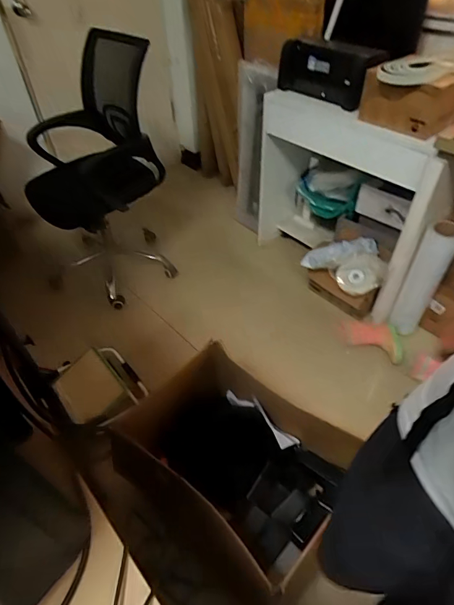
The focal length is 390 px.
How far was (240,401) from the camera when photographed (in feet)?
4.103

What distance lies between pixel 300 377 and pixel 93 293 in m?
1.015

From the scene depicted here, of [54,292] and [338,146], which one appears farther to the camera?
[54,292]

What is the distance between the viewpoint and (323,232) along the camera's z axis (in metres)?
2.141

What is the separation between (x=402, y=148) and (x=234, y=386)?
998 mm

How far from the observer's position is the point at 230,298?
83.82 inches

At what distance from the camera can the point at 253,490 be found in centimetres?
112.5

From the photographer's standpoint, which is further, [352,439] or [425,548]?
[352,439]

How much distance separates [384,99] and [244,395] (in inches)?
42.19

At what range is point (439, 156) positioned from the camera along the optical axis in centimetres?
122.0

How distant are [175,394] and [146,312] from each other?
0.785 metres

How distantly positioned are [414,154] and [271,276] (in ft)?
3.416

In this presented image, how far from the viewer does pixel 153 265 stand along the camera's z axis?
2.044m

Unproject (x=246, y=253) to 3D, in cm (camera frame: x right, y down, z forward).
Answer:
(10.9, -27.4, 215.2)

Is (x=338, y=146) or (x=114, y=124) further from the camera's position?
(x=114, y=124)

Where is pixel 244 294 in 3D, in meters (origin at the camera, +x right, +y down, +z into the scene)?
(0.095, -0.047, 2.154)

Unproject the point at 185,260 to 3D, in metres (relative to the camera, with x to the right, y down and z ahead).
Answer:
(-0.215, -0.218, 2.017)

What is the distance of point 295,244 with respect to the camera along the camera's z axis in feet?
7.244

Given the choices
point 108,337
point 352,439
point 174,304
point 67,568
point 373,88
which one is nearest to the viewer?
point 67,568

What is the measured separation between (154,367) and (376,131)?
134.2 centimetres

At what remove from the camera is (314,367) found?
1.626m

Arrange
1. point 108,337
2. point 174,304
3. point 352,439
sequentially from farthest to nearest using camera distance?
point 174,304 > point 108,337 > point 352,439

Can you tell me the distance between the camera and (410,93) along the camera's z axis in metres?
1.228
